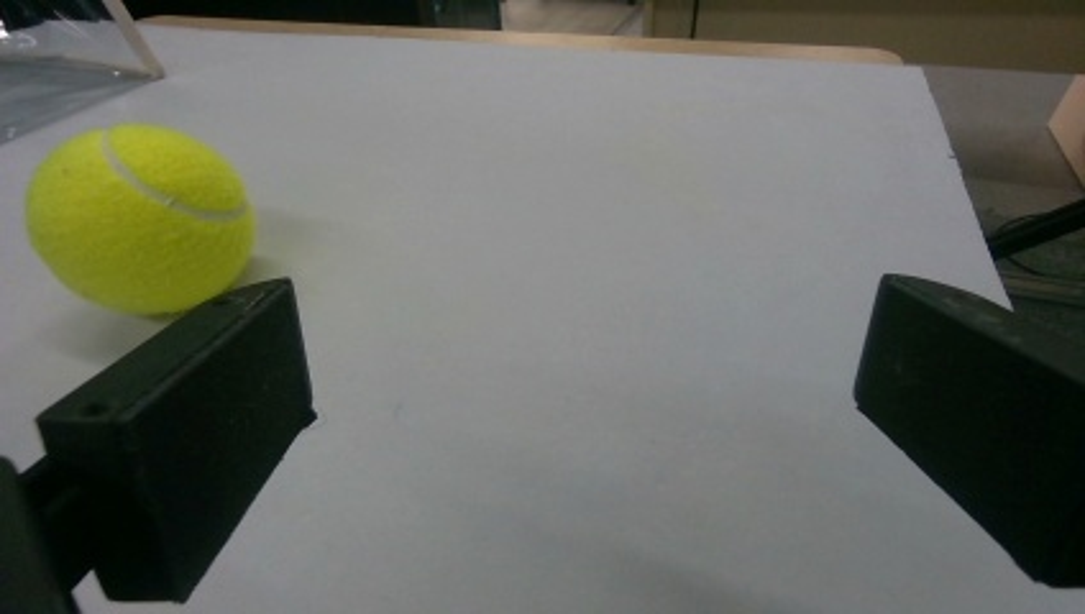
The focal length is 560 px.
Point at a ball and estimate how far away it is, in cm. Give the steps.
Position in the image: (136, 218)
Edges: (140, 124), (140, 313)
Apparent size = 313 − 124 = 189 px
True size ≈ 6.3 cm
Distance from the camera = focal length × true size / apparent size = 560 × 6.3 / 189 = 18.7 cm
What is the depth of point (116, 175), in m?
0.170
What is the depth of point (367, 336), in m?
0.194
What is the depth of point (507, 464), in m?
0.152
